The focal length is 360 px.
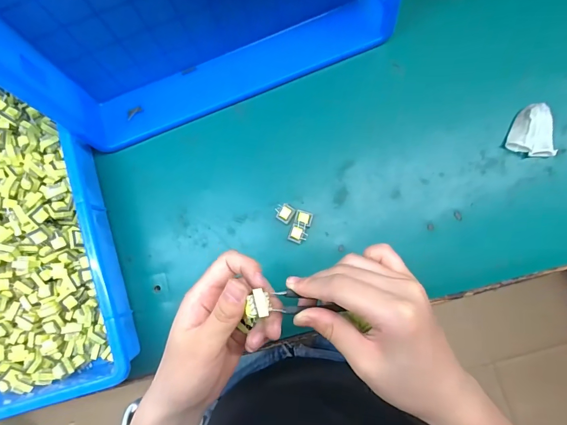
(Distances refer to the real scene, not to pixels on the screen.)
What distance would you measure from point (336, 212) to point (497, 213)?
180 millimetres

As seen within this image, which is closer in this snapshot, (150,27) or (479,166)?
(150,27)

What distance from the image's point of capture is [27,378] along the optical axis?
38.1cm

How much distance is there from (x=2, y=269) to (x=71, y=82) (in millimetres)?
218

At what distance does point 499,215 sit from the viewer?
40.7cm

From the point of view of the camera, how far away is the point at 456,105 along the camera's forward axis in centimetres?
43.4

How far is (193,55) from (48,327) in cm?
34.3

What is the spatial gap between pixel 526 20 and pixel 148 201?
0.498 meters

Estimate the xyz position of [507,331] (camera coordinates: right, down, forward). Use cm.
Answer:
(81.2, 43.3, 130.4)

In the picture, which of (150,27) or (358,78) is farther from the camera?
(358,78)

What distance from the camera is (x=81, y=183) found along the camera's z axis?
0.374 meters

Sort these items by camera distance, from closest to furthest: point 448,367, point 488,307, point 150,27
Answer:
point 448,367 → point 150,27 → point 488,307

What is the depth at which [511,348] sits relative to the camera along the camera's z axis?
4.268 feet

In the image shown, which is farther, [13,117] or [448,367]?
[13,117]

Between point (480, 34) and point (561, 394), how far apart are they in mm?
1362

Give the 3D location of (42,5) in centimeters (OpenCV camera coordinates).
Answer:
(-20.8, -17.9, 31.1)

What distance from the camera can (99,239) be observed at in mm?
385

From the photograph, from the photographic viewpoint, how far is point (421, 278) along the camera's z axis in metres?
0.402

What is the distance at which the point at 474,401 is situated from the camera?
0.248 meters

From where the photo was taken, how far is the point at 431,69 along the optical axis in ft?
1.437

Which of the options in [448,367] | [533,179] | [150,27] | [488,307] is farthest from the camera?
[488,307]

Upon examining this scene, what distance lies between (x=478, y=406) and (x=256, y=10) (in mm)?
420

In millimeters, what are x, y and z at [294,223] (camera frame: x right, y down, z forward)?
(13, 12, 402)
